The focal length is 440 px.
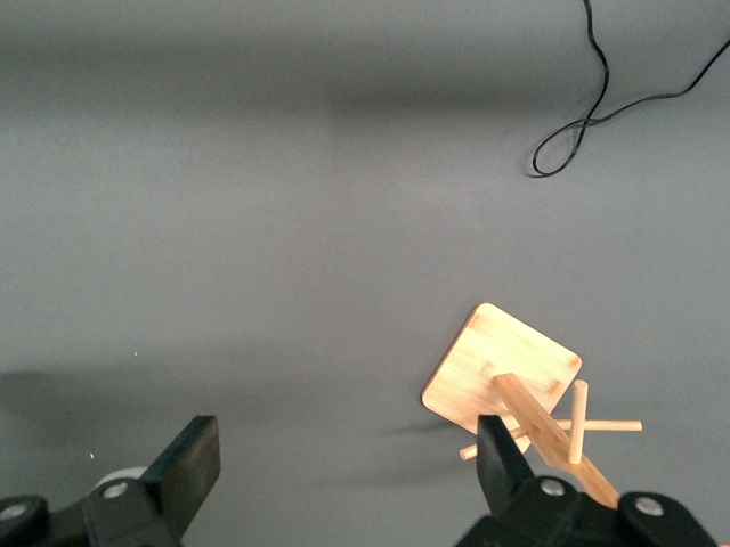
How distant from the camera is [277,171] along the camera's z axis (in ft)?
1.830

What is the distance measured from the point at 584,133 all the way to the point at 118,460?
0.756 meters

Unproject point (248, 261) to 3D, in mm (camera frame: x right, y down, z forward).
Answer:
(-155, -18, 571)

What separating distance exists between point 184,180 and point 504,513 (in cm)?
56.0

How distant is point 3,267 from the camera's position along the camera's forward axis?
57.1 centimetres

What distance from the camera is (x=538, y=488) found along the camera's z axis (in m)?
0.106

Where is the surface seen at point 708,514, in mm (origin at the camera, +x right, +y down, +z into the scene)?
(475, 334, 612)

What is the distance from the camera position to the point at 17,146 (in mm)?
554

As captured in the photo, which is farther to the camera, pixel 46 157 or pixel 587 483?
pixel 46 157

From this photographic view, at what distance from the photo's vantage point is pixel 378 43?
54.1 cm

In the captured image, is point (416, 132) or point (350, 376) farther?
point (350, 376)

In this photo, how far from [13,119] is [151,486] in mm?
636

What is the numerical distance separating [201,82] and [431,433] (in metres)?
0.544

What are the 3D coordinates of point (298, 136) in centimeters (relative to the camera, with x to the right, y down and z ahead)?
(-8.8, -17.5, 55.3)

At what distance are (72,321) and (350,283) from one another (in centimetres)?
37.3

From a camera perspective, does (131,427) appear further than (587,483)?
Yes

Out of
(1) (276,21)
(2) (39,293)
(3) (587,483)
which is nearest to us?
(3) (587,483)

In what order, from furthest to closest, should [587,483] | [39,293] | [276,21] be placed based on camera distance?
[39,293], [276,21], [587,483]

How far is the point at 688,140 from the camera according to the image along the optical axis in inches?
21.84

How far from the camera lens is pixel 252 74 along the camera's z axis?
545 mm

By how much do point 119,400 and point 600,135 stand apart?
721mm

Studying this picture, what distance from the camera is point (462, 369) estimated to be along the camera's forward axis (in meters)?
0.577

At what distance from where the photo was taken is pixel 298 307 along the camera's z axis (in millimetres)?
578
